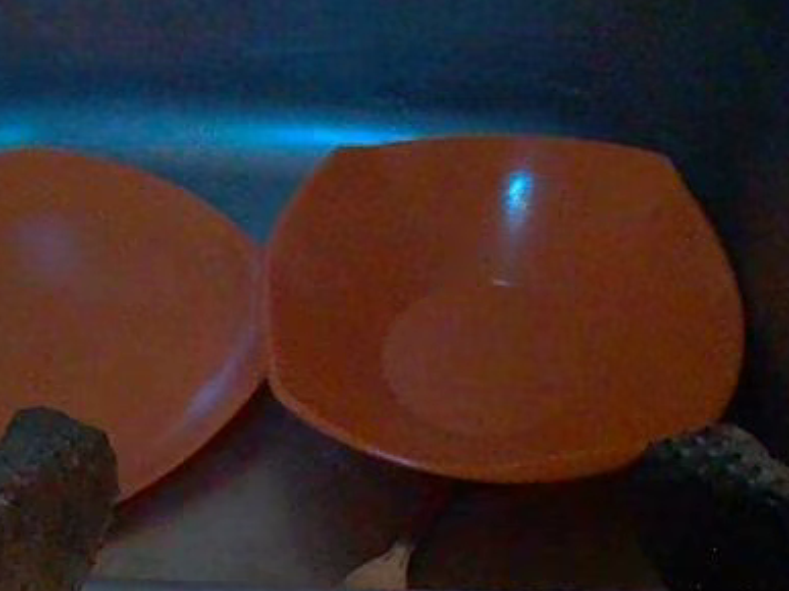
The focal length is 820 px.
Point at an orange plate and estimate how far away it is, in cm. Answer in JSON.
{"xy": [502, 308], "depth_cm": 35.8}
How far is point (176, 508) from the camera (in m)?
0.33
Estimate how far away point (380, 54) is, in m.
0.40
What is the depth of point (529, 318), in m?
0.35
